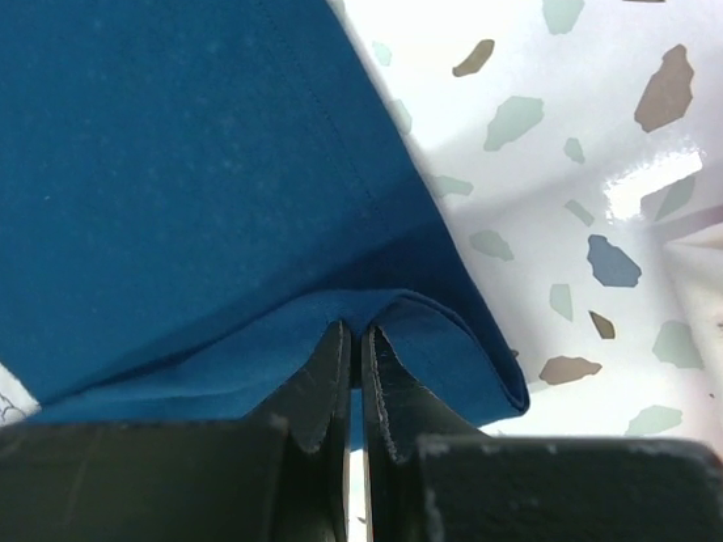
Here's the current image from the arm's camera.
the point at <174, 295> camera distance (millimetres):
227
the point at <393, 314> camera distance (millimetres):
173
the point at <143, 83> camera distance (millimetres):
189
